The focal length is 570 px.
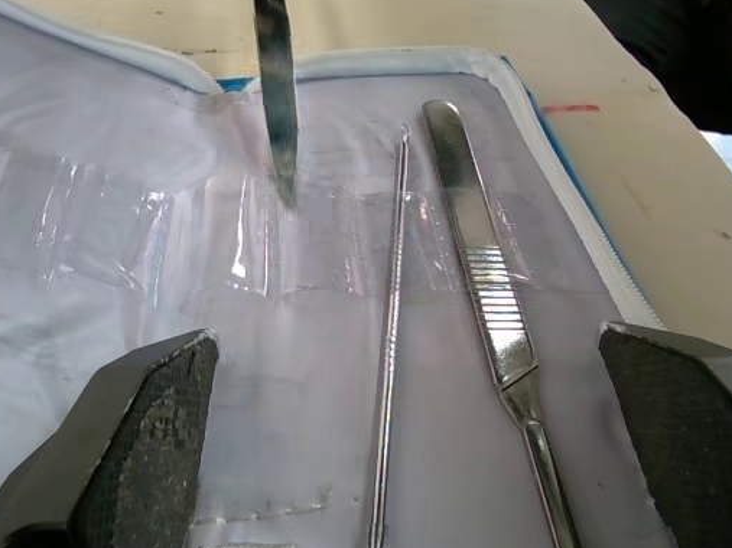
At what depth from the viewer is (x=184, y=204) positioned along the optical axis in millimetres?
124

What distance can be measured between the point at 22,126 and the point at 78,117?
0.012m

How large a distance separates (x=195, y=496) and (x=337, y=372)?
3.1cm

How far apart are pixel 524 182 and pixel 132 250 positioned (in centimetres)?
8.9

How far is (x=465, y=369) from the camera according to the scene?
0.327 ft

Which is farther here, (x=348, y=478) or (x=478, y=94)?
(x=478, y=94)

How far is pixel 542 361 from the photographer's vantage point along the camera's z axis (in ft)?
0.329

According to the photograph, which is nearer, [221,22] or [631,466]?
[631,466]

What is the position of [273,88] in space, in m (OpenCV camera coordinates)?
(-0.021, -0.042, 0.130)

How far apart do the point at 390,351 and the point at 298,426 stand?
0.070ft

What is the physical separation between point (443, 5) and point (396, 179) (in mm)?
109

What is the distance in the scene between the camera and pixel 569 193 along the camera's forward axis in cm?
13.3

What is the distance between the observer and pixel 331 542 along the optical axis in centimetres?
8.1

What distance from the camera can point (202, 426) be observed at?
0.090 m

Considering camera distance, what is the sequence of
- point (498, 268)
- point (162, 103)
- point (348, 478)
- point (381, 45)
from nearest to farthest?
point (348, 478) < point (498, 268) < point (162, 103) < point (381, 45)

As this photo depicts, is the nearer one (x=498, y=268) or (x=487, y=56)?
(x=498, y=268)

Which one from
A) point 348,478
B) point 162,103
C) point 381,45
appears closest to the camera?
point 348,478

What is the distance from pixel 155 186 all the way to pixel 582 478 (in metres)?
0.103

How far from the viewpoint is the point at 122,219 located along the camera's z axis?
0.385 feet

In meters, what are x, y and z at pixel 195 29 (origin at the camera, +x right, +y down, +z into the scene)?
(-0.056, -0.080, 0.186)

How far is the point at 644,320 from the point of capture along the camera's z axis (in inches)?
4.18

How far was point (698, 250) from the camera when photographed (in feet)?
0.401

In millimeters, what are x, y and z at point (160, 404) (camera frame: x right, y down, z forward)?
(-27, 17, 74)
